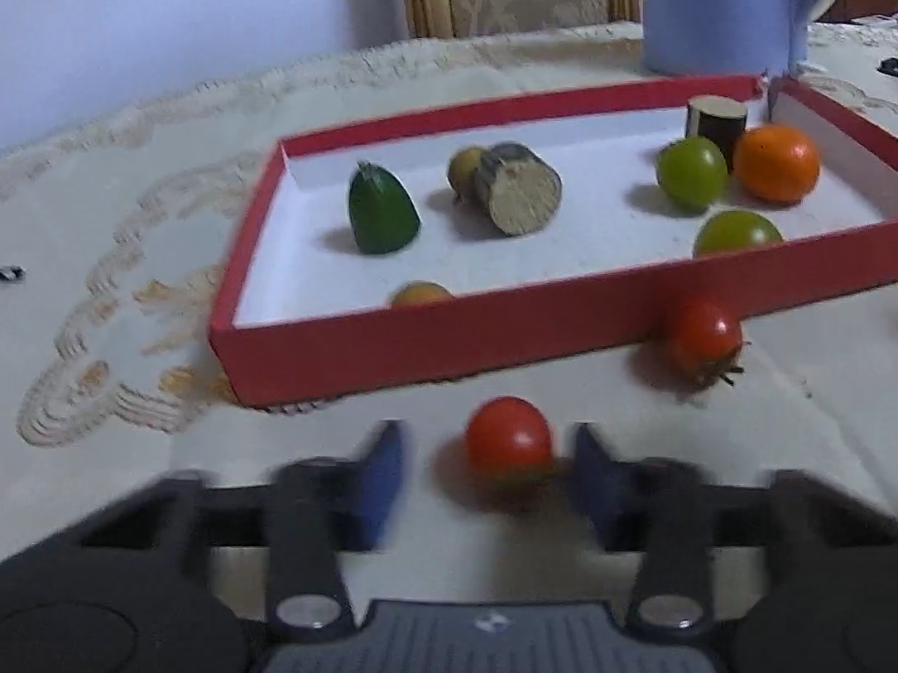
To crop this photo so the blue kettle is cut out but the dark green fruit @ column 381, row 214 stays in, which side should be trimmed: left or right? Return JSON. -> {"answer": "right"}
Suppose we store range-from-camera for the blue kettle and the orange @ column 777, row 162. Which gets the minimum of the two ranges, the blue kettle or the orange @ column 777, row 162? Return JSON. -> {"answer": "the orange"}
Quick one: tapping the dark green fruit @ column 381, row 214 to move it farther from the blue kettle. left or right side, as seen in the image? Return JSON. -> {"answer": "right"}
Suppose a depth sensor's output is colored so far things are bright and near things are dark. Which of the orange @ column 777, row 162 or the blue kettle shows up darker? Return JSON. -> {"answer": "the orange"}
